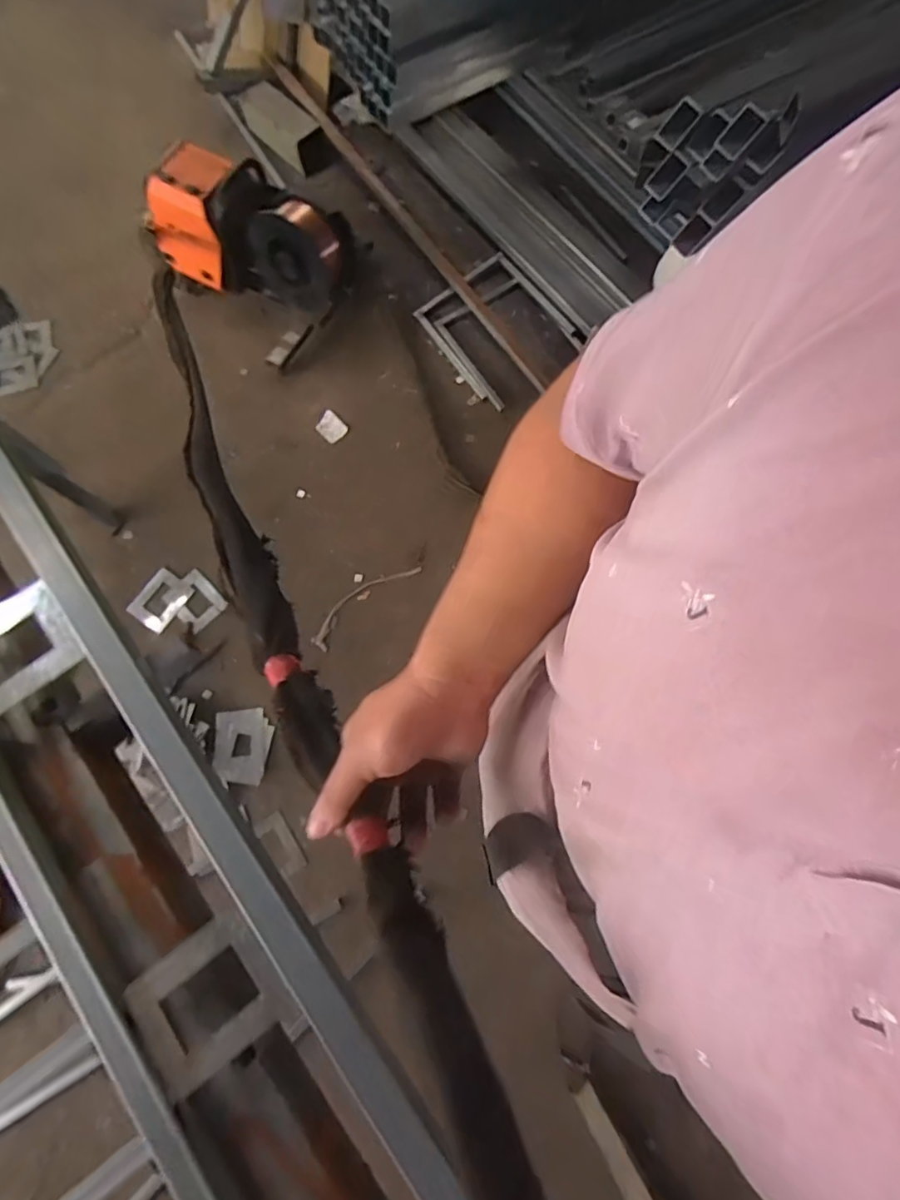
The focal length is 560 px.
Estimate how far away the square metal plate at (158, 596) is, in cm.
151.2
